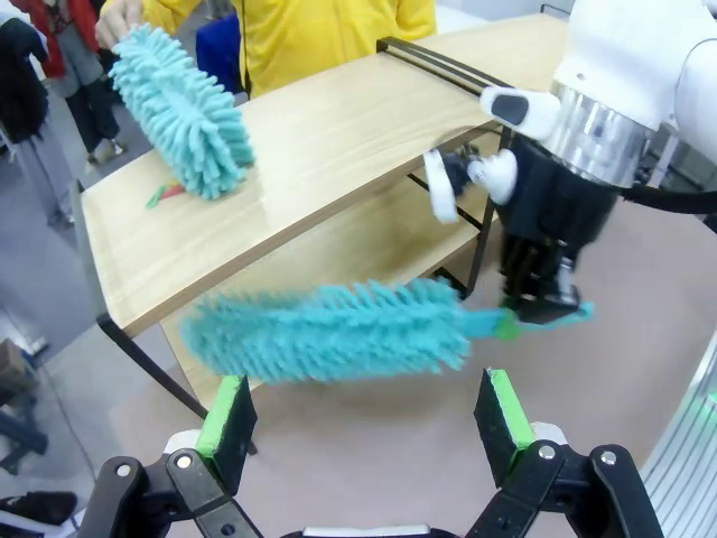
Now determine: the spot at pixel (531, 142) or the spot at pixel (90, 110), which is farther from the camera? spot at pixel (90, 110)
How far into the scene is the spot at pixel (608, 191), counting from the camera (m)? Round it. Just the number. 0.24
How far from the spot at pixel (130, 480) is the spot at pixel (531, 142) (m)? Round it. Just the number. 0.30
